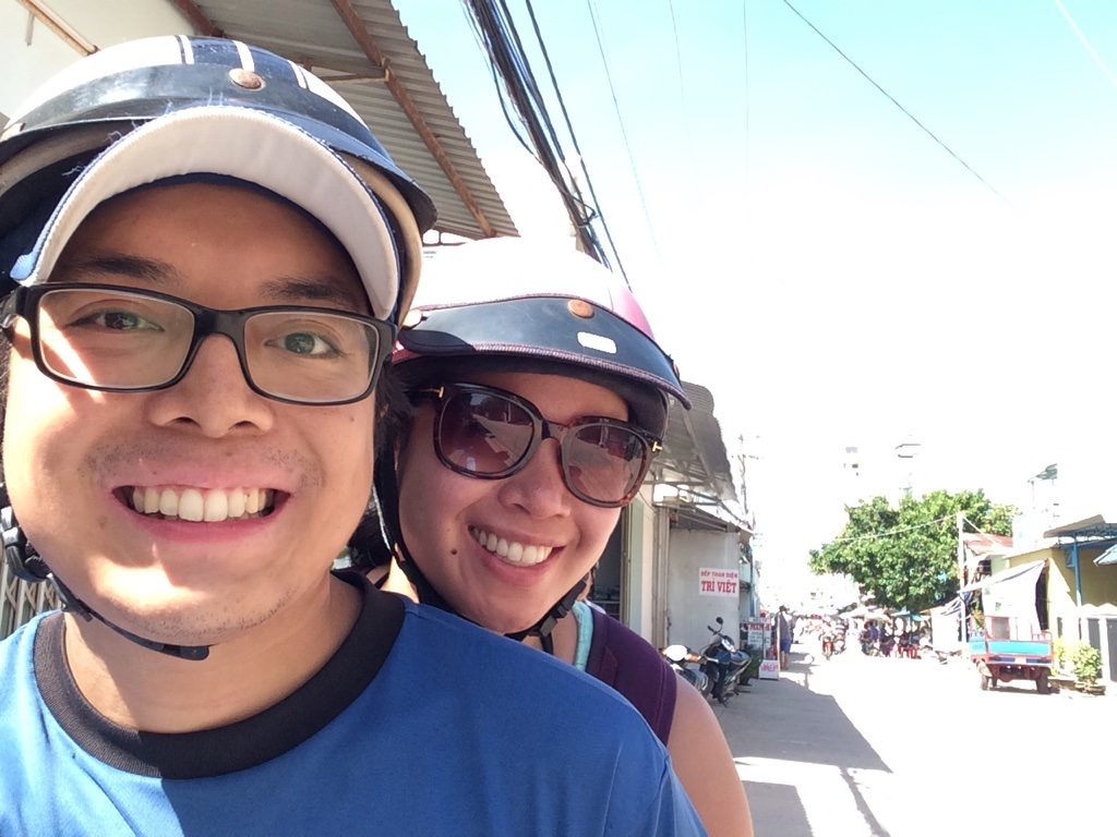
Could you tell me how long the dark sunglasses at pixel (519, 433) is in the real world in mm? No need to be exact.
close to 147 mm
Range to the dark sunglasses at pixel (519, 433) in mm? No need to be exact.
About 773 mm from the camera.
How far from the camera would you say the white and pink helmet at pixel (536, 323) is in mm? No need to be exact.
Somewhere near 761 mm.
